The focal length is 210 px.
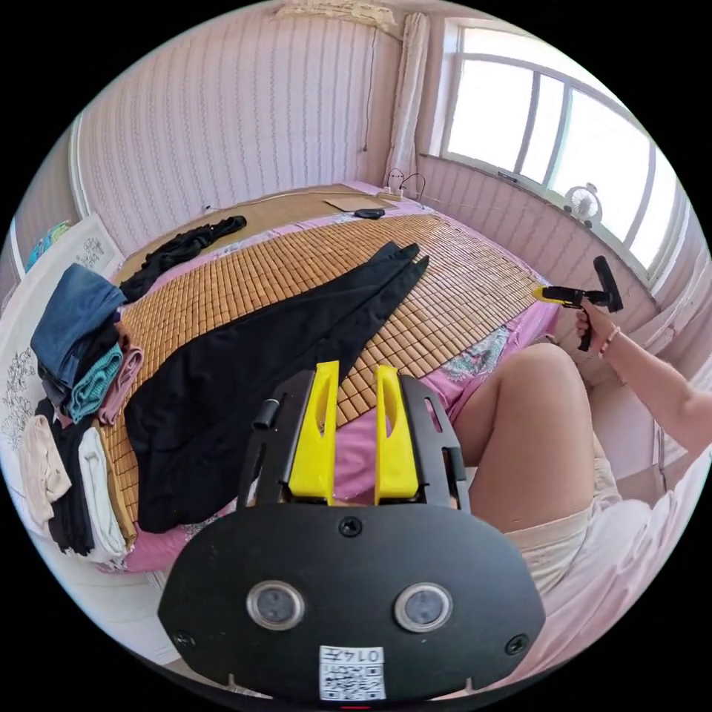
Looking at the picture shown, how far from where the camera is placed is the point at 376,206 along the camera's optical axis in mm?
1045

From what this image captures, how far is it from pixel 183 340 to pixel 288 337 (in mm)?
321

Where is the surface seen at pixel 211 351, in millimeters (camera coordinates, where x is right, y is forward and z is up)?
(-327, 400, 26)

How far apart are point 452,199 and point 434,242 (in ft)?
3.640

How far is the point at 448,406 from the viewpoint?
39.1 cm

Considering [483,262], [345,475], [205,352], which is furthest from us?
[483,262]

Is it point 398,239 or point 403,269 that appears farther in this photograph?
point 398,239

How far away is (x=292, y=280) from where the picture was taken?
590 millimetres

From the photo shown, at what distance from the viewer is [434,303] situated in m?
0.553

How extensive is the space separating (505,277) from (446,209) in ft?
4.068

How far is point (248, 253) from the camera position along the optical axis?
0.696 metres

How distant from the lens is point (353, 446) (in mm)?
341

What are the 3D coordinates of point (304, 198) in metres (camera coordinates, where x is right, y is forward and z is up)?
(-0.369, 1.150, 1.141)

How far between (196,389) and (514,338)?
810 millimetres

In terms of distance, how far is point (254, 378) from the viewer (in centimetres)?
37.1

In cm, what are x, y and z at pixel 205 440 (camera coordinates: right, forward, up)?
(-27.2, 30.0, -13.8)

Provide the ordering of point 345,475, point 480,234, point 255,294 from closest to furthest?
point 345,475
point 255,294
point 480,234

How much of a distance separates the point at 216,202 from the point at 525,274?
6.940 feet

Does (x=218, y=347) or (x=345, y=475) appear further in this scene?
(x=218, y=347)

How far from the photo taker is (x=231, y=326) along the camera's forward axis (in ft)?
1.484

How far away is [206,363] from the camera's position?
37.9 centimetres

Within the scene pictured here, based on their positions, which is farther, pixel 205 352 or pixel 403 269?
pixel 403 269

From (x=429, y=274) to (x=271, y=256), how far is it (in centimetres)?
57.3
